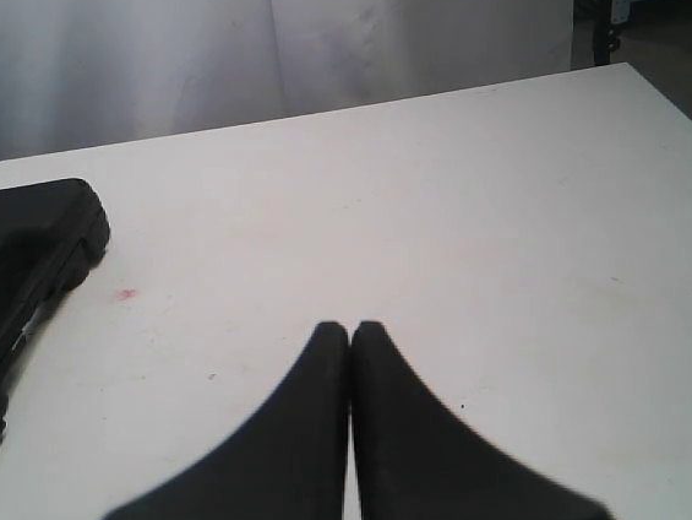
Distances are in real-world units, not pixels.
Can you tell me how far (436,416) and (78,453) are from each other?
329 millimetres

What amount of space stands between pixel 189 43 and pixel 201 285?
530 mm

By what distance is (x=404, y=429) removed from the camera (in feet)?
0.255

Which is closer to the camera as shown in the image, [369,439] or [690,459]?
[369,439]

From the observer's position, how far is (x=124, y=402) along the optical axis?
0.378m

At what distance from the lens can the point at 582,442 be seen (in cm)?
30.9

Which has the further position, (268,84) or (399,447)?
(268,84)

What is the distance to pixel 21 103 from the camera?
886 millimetres

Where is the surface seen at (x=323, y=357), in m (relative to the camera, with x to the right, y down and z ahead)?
(-0.004, 0.016, 0.100)

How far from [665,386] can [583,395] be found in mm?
42

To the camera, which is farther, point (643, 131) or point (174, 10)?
point (174, 10)

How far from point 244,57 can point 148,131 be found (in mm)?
190

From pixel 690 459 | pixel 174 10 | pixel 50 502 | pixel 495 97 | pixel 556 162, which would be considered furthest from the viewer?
pixel 174 10

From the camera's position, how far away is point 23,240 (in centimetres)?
45.0

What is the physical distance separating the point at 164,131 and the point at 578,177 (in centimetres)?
64.7

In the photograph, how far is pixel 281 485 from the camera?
63 millimetres

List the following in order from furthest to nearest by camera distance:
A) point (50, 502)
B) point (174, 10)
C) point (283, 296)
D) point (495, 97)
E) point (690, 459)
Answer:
point (174, 10)
point (495, 97)
point (283, 296)
point (50, 502)
point (690, 459)

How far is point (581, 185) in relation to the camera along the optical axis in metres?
0.495

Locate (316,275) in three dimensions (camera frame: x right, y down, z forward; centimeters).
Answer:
(-2.2, 1.1, 45.2)

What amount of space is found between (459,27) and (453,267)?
0.571 metres

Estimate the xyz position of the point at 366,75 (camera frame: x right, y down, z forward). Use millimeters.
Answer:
(31, -279, 902)

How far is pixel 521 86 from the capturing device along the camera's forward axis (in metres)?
0.677

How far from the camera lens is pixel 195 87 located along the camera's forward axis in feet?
2.930
